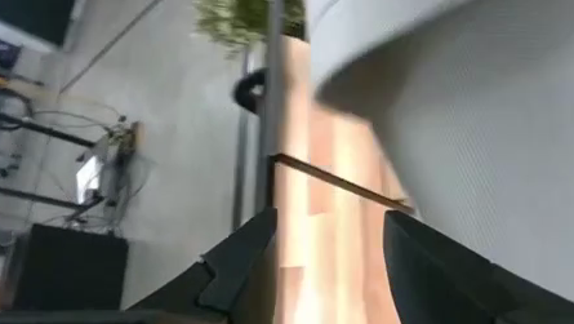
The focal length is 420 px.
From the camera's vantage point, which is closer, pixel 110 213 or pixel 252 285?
pixel 252 285

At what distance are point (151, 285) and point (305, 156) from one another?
207.0cm

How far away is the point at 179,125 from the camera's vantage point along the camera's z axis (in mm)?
2580

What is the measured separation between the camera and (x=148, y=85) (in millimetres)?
3074

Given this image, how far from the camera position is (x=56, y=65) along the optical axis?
523.1 centimetres

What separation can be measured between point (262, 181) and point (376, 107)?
0.363 m

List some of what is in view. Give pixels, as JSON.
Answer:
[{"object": "slide", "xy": [497, 111]}]

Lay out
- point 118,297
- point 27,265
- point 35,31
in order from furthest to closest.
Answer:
point 35,31 → point 118,297 → point 27,265

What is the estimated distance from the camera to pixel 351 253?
16.21 inches

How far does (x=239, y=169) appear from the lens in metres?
2.022

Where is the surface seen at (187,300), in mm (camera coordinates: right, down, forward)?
(-15, 20, 62)

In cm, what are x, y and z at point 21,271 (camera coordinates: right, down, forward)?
(-134.7, 55.6, 213.2)

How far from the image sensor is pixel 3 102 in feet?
8.558

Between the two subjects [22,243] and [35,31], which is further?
[35,31]

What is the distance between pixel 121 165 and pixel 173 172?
0.716 metres

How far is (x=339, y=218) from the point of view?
1.424 ft

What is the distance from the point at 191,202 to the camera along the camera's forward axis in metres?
2.249

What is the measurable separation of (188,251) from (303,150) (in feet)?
5.842
